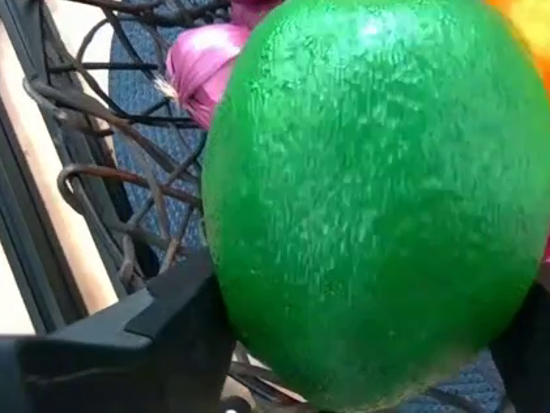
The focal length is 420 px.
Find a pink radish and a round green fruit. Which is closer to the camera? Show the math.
Pink radish: pixel (200, 62), depth: about 18.5 cm
Round green fruit: pixel (383, 178), depth: about 6.3 cm
Depths: 6.3 < 18.5
Closer: round green fruit
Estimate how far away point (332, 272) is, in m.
0.067
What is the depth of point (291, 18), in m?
0.067
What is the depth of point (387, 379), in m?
0.076
